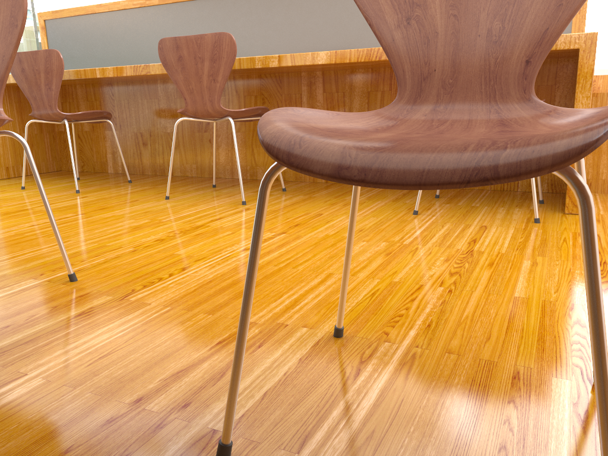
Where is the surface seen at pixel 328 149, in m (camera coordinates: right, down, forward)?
(0.02, -0.08, 0.51)

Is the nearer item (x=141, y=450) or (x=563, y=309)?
(x=141, y=450)

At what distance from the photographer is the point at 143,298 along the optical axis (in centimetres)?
115

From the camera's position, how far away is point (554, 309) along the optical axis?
3.39ft

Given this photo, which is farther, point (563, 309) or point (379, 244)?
point (379, 244)

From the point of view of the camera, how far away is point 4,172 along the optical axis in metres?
3.22

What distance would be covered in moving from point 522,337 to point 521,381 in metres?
0.16

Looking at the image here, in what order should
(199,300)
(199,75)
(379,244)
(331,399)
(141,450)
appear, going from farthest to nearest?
(199,75), (379,244), (199,300), (331,399), (141,450)

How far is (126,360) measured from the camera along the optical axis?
2.85ft

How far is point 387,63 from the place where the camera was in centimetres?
218

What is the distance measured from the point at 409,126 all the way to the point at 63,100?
3.29 metres

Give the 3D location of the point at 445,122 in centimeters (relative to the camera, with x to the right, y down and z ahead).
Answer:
(19, -14, 71)

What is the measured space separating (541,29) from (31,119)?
11.2 feet

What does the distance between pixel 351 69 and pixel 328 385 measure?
200 centimetres

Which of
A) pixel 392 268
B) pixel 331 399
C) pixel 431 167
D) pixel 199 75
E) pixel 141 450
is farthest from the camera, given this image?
pixel 199 75

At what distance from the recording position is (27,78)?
260 cm

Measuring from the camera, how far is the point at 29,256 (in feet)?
4.94

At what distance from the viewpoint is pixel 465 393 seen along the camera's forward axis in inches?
29.3

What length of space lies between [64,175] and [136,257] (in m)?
2.19

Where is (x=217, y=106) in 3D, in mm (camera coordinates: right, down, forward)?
(-359, -504, 2187)

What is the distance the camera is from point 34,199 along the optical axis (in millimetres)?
2470

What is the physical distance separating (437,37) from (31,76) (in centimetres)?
244

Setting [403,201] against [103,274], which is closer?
[103,274]
